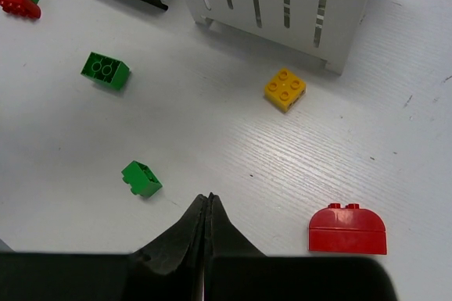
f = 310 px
**Question:** Which of the gripper's sides, right or left, faces the yellow lego at 286,87 from the wrist camera's view?
**Answer:** right

**Question:** Would moving the gripper right in the camera's view bring it closer to the yellow lego at 286,87?
**Answer:** yes

